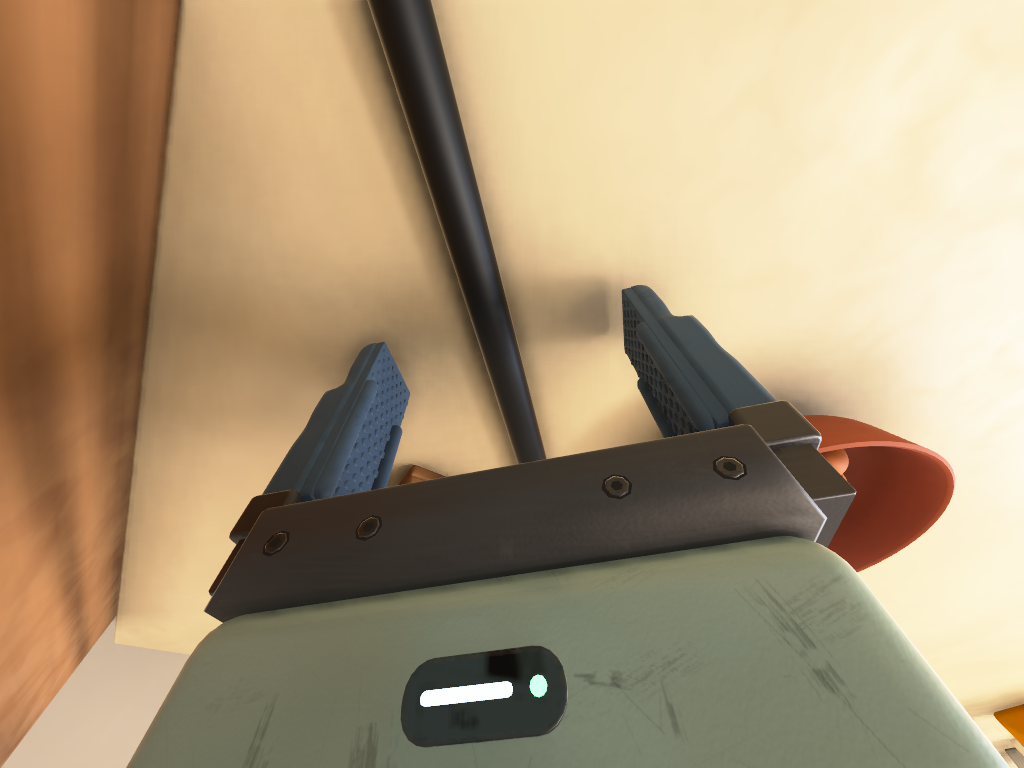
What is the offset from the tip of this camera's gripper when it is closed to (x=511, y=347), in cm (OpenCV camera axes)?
(0.2, 0.1, -0.2)

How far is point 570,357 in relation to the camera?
0.171m

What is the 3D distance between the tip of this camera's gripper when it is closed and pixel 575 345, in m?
0.034

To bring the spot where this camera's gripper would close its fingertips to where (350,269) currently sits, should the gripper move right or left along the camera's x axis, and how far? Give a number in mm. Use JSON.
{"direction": "left", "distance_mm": 61}

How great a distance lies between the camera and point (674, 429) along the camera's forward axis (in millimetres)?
107

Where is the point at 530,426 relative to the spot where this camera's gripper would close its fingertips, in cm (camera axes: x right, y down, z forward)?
(1.1, 3.6, 2.3)

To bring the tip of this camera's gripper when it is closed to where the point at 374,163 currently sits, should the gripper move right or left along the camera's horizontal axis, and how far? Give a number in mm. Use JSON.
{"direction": "left", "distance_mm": 44}

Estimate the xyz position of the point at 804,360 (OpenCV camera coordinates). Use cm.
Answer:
(14.0, -1.1, 17.6)

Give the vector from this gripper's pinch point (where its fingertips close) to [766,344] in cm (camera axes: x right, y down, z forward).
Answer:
(11.9, -0.2, 1.7)

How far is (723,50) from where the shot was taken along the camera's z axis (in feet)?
0.358

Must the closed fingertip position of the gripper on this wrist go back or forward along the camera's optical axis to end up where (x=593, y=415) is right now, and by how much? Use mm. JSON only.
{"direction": "forward", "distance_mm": 39}

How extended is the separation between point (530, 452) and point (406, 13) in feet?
0.526

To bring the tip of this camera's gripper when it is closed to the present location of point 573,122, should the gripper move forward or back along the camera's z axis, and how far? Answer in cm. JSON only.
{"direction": "back", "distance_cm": 3.5}

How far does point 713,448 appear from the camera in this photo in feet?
0.203

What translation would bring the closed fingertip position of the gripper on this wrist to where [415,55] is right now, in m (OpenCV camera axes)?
(-0.023, -0.069, -0.057)

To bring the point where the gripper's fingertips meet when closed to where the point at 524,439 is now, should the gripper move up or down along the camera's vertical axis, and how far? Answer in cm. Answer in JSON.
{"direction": "down", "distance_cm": 4.3}

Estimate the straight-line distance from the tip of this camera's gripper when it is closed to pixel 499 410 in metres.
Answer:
0.046

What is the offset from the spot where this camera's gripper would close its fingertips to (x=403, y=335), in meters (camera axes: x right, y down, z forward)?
(-0.045, -0.005, 0.008)
